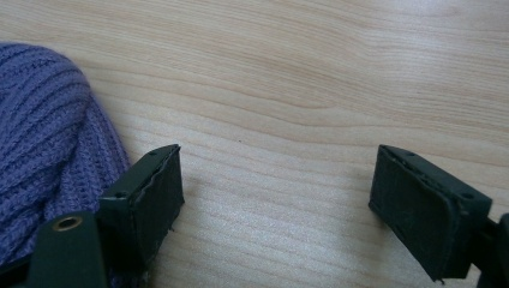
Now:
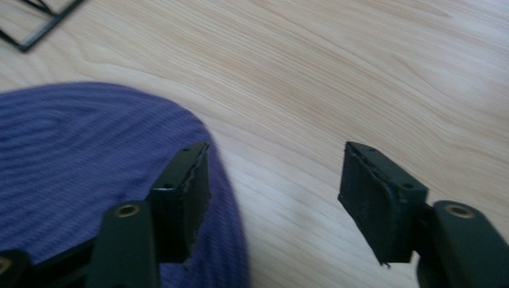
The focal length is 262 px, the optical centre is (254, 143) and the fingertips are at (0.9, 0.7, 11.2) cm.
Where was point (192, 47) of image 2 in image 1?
[73, 8]
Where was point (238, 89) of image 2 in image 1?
[128, 37]
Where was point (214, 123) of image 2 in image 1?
[97, 73]
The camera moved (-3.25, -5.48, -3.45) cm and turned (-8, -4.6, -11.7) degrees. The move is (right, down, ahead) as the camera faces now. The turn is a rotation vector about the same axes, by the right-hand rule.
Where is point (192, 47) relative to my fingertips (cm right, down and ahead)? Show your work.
Match in image 1: (73, 8)
Lens distortion: small
Corrected for the turn = (73, 8) rotated by (8, 4.6, 11.7) degrees = (123, -69)
Disparity in y = -69 - 47 = -116 px
Pixels from centre = -69 - 143 = -212 px
Depth = (focal length * move down - pixels from centre * move ahead) / disparity = (262 * (-5.48) - (-212) * (-3.45)) / (-116) = (-1435.76 - 731.4) / (-116) = -2167.16 / (-116) = 18.7 cm
Right of the camera = (x - centre x) * depth / focal length = (192 - 254) * 18.7 / 262 = -4.4 cm
Down from the camera = (y - centre y) * depth / focal length = (47 - 143) * 18.7 / 262 = -6.9 cm
From the fingertips = (right, down, depth) - fingertips = (-4.4, -6.9, 18.7) - (0.9, 0.7, 11.2) = (-5.3, -7.6, 7.5) cm
Between the fingers? no
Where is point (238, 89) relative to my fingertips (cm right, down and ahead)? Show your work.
Match in image 1: (128, 37)
Lens distortion: small
Corrected for the turn = (128, 37) rotated by (8, 4.6, 11.7) degrees = (173, -27)
Disparity in y = -27 - 89 = -116 px
Pixels from centre = -27 - 143 = -170 px
Depth = (focal length * move down - pixels from centre * move ahead) / disparity = (262 * (-5.48) - (-170) * (-3.45)) / (-116) = (-1435.76 - 586.5) / (-116) = -2022.26 / (-116) = 17.4 cm
Right of the camera = (x - centre x) * depth / focal length = (238 - 254) * 17.4 / 262 = -1.1 cm
Down from the camera = (y - centre y) * depth / focal length = (89 - 143) * 17.4 / 262 = -3.6 cm
From the fingertips = (right, down, depth) - fingertips = (-1.1, -3.6, 17.4) - (0.9, 0.7, 11.2) = (-2.0, -4.3, 6.2) cm
Between the fingers? no
